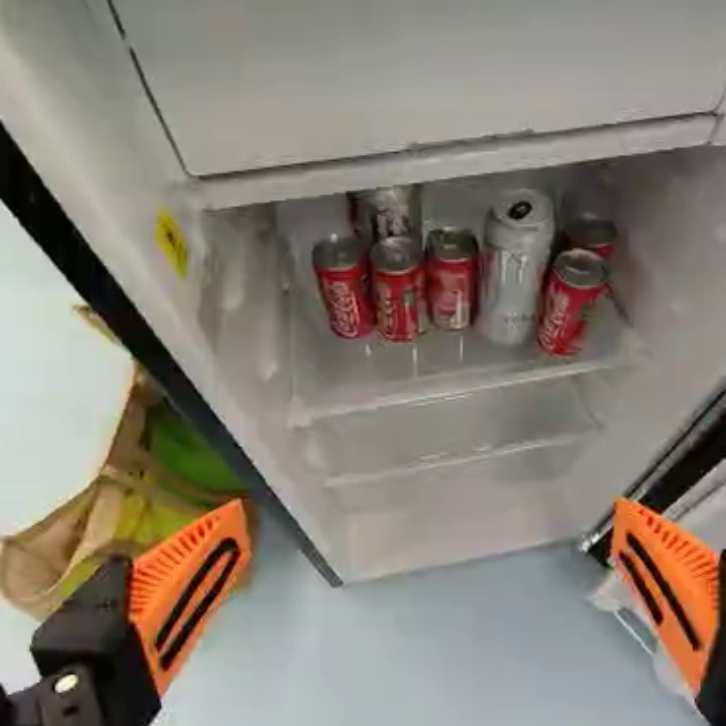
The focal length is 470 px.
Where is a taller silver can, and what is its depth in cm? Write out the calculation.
Location: (520, 268)
Endpoints: (501, 345), (525, 189)
Size in the image = √((525 - 501)² + (345 - 189)²) = 158 px
Actual size ≈ 15.8 cm
Depth = focal length × actual size / size in the image = 470 × 15.8 / 158 = 47.0 cm
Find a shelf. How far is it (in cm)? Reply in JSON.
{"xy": [437, 374], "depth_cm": 49.2}
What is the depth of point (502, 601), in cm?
75.6
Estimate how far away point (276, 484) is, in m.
0.422
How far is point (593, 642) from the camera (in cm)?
72.1
